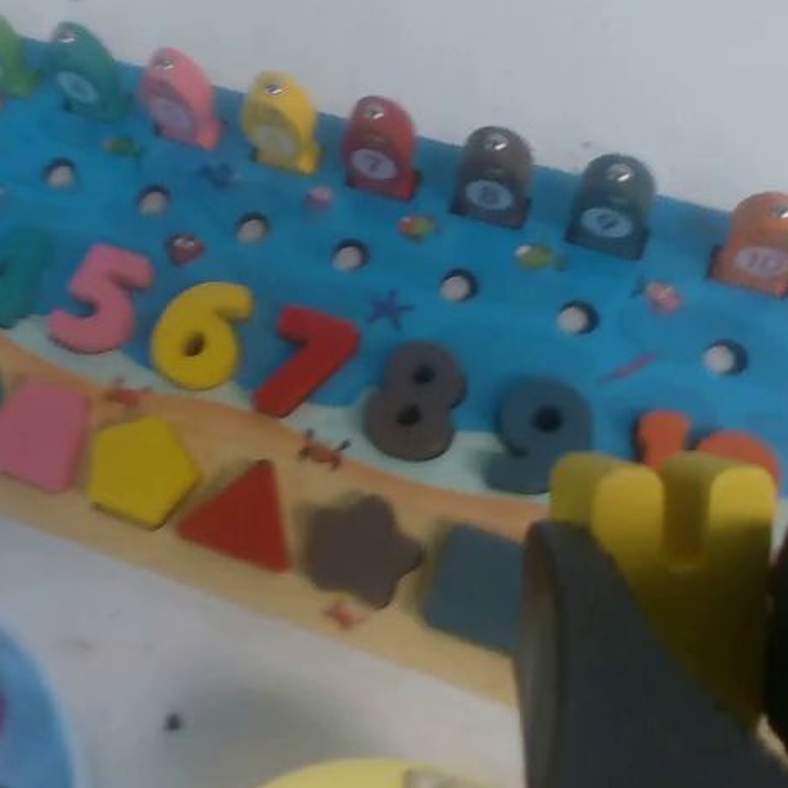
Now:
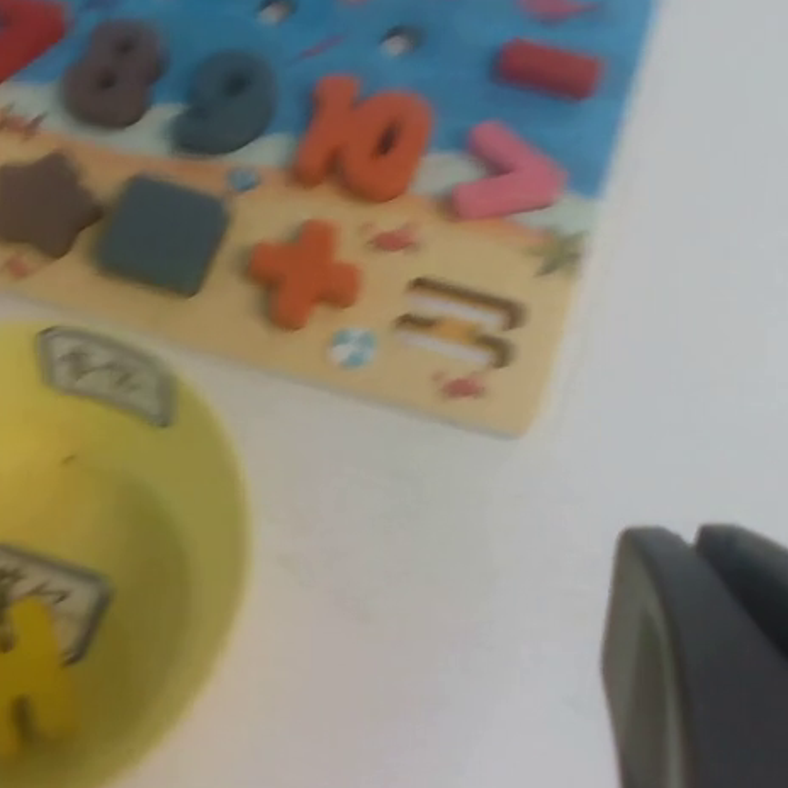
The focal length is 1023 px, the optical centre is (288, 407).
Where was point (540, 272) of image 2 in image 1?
out of view
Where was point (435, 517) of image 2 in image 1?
out of view
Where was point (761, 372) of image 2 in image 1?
out of view
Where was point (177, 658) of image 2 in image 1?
out of view
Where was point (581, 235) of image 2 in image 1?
out of view
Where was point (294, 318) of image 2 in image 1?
hidden
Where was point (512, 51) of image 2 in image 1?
out of view
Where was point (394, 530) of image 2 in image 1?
out of view
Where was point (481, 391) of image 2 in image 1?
out of view
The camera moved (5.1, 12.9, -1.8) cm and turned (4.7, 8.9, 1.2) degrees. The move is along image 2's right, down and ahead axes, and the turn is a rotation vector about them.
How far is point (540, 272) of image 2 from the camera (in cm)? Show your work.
In image 1: out of view, so can't triangulate
Estimated depth ≈ 31.1 cm
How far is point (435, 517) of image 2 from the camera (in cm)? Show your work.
In image 1: out of view, so can't triangulate
Estimated depth ≈ 28.2 cm
